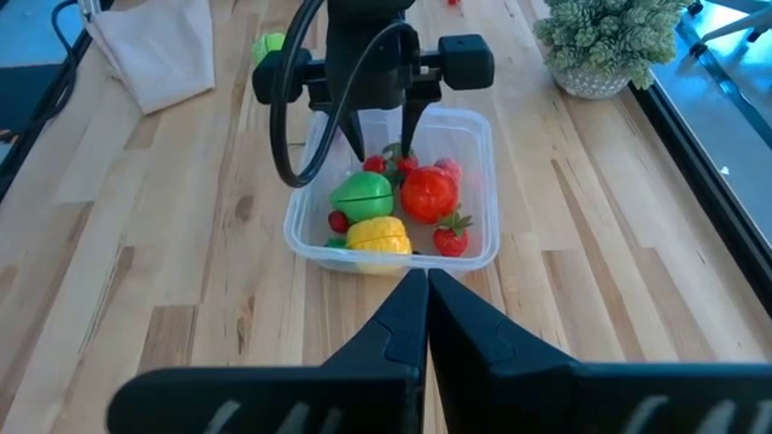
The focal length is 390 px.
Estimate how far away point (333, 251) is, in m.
0.309
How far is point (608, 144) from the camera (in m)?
0.449
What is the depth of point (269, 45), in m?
0.485
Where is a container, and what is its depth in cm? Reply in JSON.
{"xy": [454, 130], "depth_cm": 39.2}
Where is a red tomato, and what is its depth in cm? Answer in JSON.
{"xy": [430, 187], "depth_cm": 36.1}
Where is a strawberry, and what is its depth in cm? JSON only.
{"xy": [451, 236], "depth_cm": 35.7}
